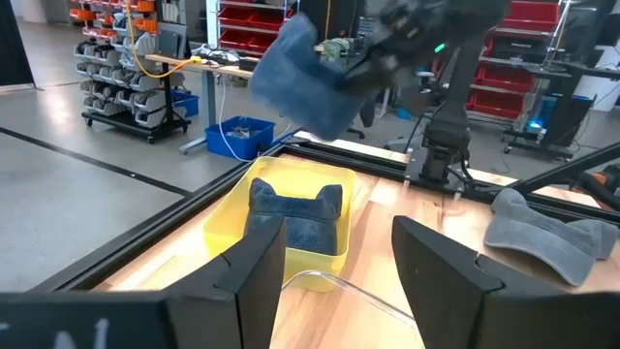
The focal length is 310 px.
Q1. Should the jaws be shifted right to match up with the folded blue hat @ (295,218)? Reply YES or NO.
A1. NO

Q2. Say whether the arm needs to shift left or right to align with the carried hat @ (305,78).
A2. left

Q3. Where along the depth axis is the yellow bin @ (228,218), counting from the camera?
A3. about 0.445 m

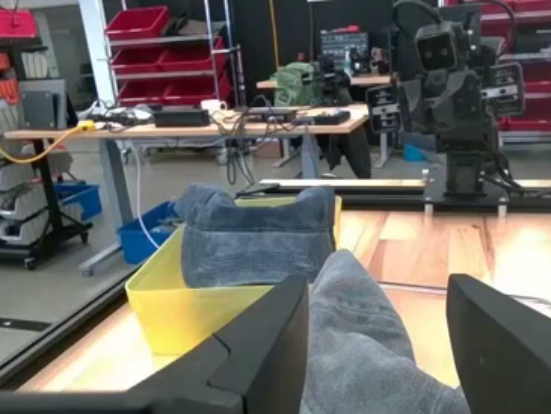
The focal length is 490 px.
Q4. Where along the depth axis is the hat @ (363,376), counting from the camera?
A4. about 0.201 m

